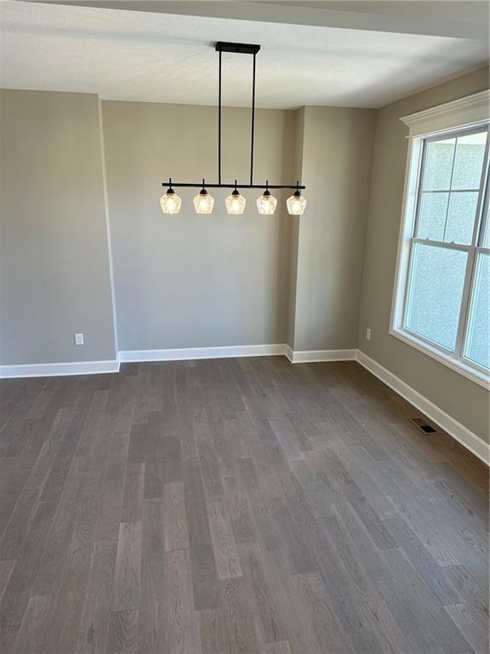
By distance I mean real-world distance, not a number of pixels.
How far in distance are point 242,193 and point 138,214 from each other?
110cm

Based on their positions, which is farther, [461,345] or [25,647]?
[461,345]

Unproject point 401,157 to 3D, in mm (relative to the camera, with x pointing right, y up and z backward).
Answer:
(1406, 1521, -3836)

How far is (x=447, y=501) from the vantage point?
8.33ft

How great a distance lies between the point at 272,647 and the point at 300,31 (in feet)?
9.49

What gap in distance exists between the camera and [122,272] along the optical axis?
442 centimetres

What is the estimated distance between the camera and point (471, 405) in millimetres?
3051

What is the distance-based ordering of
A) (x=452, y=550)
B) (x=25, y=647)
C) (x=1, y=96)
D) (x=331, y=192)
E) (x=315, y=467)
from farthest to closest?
(x=331, y=192)
(x=1, y=96)
(x=315, y=467)
(x=452, y=550)
(x=25, y=647)

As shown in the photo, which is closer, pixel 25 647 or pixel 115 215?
pixel 25 647

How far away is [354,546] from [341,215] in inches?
128

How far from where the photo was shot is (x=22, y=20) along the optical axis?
2.13 metres

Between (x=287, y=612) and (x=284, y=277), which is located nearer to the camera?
(x=287, y=612)

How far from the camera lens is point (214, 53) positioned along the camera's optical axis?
260 cm

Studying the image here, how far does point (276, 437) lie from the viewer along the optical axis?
3234 mm

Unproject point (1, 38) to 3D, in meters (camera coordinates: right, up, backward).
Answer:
(-1.37, 1.62, -2.40)

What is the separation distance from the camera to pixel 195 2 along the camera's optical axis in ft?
5.16

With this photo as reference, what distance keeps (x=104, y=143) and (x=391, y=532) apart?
13.2 ft

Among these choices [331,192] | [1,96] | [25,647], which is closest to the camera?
[25,647]

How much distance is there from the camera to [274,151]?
14.5 feet

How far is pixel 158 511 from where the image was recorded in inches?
95.7

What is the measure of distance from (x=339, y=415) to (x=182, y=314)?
2.03 metres

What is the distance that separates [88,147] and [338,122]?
94.9 inches

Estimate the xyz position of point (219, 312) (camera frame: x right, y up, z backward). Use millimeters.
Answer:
(-279, 156, -4730)
